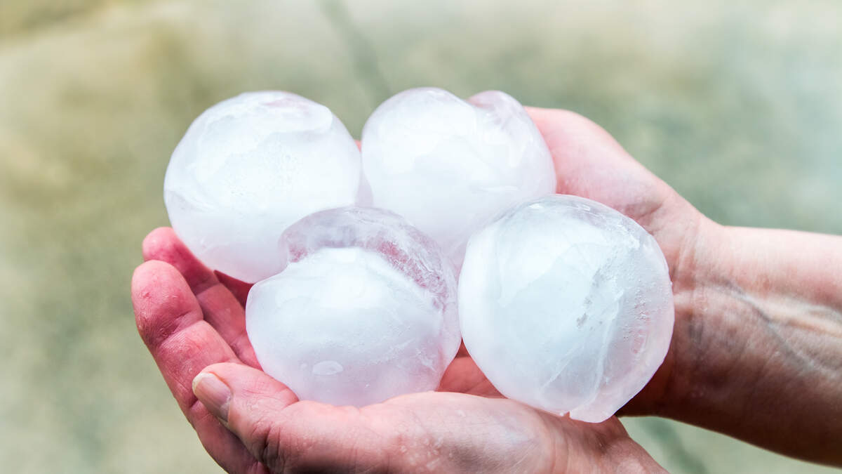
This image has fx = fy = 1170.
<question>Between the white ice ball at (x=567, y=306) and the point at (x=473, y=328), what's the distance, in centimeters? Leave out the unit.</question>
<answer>3.1</answer>
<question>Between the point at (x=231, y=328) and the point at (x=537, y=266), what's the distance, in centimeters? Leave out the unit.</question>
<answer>11.7</answer>
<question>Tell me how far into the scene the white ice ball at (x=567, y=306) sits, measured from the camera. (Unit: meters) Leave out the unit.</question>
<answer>0.353</answer>
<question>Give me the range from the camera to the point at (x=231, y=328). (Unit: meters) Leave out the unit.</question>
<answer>0.409</answer>
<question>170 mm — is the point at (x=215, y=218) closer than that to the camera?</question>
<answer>no</answer>
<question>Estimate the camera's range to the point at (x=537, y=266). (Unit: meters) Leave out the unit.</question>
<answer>0.357</answer>
